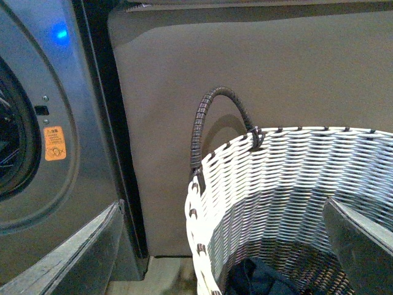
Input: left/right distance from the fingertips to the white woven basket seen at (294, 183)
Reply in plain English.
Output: Measured sideways from the fingers, the position of the white woven basket seen at (294, 183) is 6.5 inches to the right.
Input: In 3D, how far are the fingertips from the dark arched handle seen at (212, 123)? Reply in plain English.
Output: The dark arched handle seen at (212, 123) lies roughly 11.7 inches from the fingertips.
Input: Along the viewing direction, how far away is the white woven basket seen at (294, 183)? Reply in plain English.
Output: The camera is separated from the white woven basket seen at (294, 183) by 17.1 inches.
